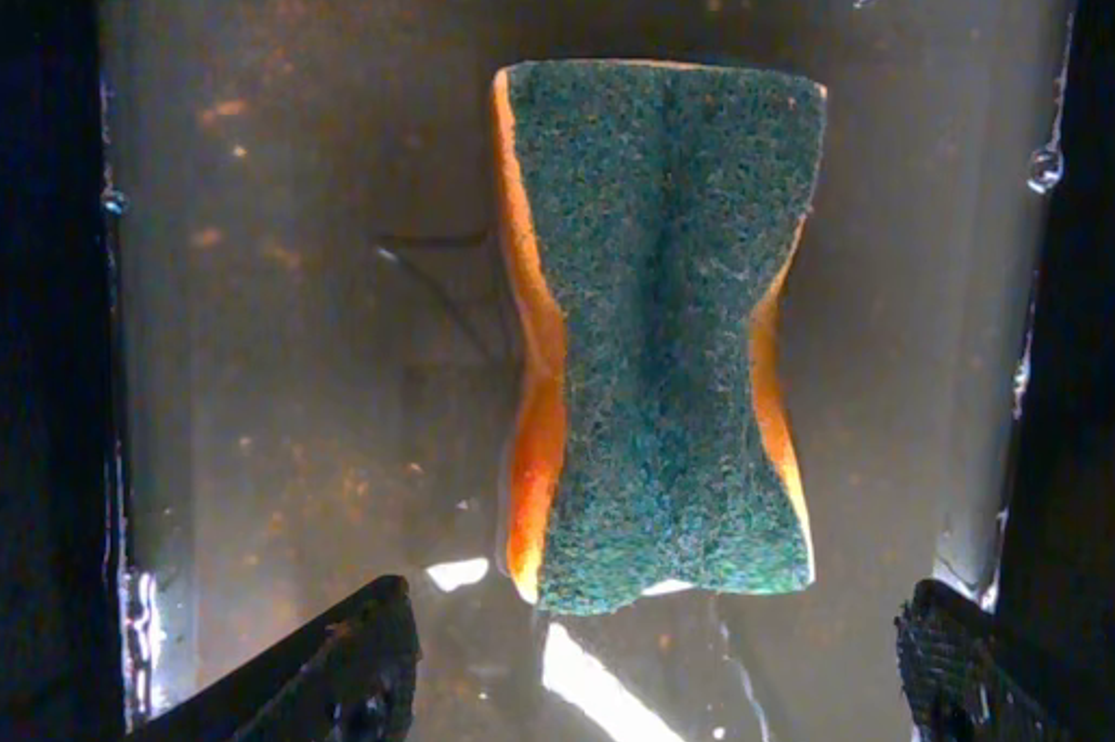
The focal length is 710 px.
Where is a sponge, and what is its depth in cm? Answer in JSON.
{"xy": [661, 152], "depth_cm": 10.6}
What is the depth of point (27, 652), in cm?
11.1
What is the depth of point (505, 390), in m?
0.135
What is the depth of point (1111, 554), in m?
0.128
